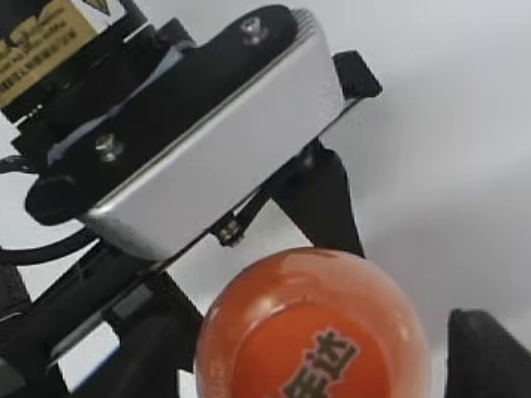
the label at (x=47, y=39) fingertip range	147 millimetres
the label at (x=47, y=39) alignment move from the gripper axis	77 millimetres left / 31 millimetres up
